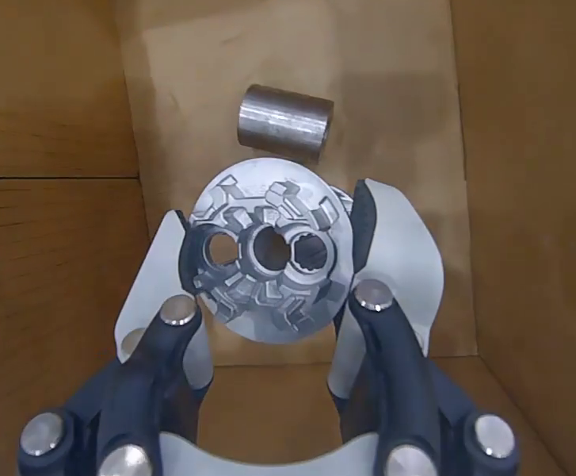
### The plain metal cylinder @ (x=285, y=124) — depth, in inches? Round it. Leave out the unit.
8

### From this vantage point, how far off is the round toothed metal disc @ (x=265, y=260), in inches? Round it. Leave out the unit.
5

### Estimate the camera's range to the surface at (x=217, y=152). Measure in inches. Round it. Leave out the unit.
10

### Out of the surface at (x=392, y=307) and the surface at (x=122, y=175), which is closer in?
surface at (x=392, y=307)

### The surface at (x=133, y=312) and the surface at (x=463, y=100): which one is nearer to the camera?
surface at (x=133, y=312)

